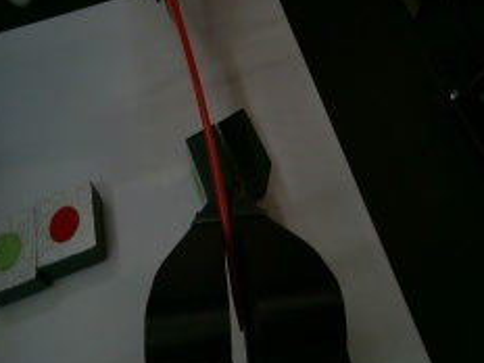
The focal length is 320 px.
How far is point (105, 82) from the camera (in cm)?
25.2
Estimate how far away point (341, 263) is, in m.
0.196
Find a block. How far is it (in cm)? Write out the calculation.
Position in the image: (69, 224)
Edges: (39, 234), (103, 228)
Apparent span = sqrt((103 - 39)^2 + (234 - 228)^2) = 64 px
True span: about 3.7 cm
Distance from the camera = focal length * true span / apparent span = 320 * 3.7 / 64 = 18.5 cm
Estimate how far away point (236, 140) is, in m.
0.188
